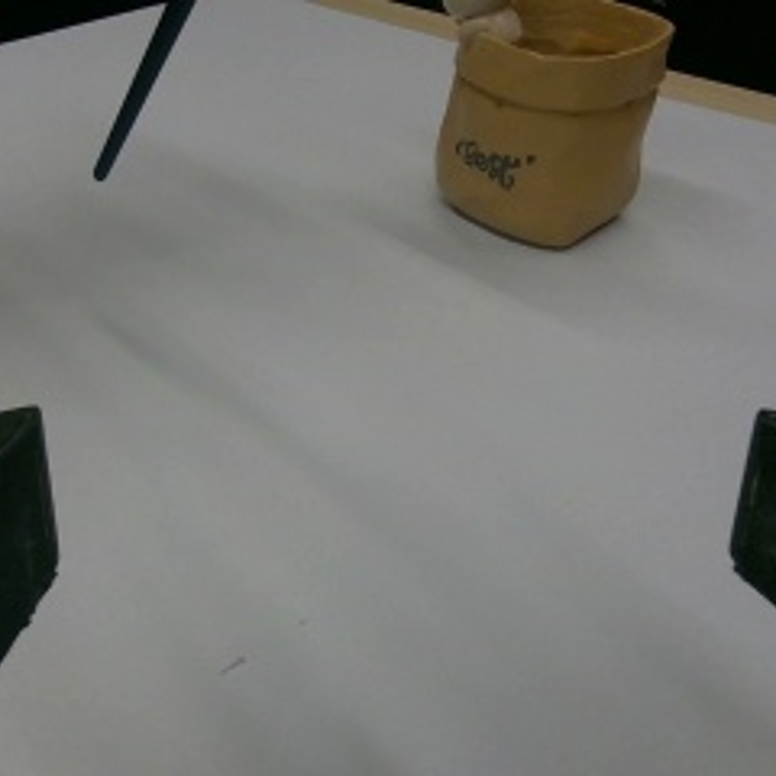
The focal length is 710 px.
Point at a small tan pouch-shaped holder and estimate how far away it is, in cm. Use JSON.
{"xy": [554, 92], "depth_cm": 24.5}
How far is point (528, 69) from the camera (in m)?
0.25
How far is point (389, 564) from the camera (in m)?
0.18
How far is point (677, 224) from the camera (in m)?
0.30
